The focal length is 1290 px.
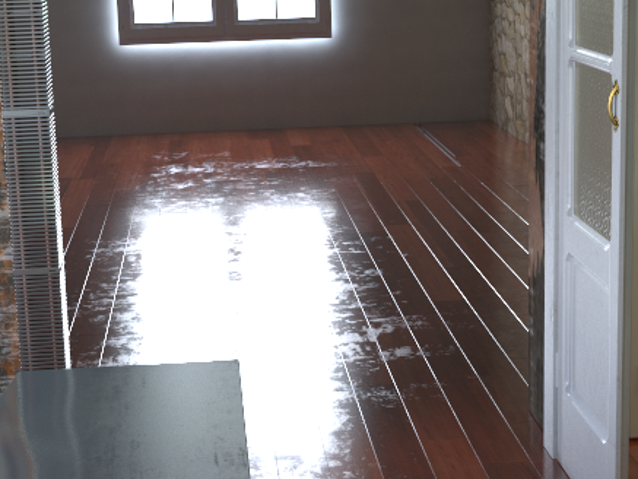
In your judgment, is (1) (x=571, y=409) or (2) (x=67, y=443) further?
(1) (x=571, y=409)

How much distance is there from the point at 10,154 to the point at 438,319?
2313 millimetres

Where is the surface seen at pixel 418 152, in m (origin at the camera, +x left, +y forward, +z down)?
(-0.66, 8.63, -0.58)

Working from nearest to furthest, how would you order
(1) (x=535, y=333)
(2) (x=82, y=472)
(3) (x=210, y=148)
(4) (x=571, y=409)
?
(2) (x=82, y=472), (4) (x=571, y=409), (1) (x=535, y=333), (3) (x=210, y=148)

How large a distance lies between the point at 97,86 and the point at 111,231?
326 cm

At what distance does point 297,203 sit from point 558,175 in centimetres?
372

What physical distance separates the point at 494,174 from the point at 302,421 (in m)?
4.04

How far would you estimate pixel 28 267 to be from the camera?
3.20 m

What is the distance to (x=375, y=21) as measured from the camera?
31.9ft

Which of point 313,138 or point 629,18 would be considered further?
point 313,138

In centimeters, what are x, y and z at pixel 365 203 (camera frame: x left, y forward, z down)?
(-26, 711, -20)

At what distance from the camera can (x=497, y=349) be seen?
4667 mm

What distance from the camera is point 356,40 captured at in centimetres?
973

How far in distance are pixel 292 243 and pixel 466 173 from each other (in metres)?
1.95

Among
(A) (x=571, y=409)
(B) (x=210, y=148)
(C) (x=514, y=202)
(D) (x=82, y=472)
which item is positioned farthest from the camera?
(B) (x=210, y=148)

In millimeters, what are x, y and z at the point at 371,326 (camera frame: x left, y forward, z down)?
(-201, 4969, 330)

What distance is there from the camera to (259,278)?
568cm

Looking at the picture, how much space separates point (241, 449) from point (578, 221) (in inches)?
60.0

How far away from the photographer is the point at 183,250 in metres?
6.20

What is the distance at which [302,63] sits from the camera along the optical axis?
9736mm

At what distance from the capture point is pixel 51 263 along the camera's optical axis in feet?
10.5

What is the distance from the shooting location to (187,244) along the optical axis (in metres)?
6.32

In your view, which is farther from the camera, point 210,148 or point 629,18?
point 210,148
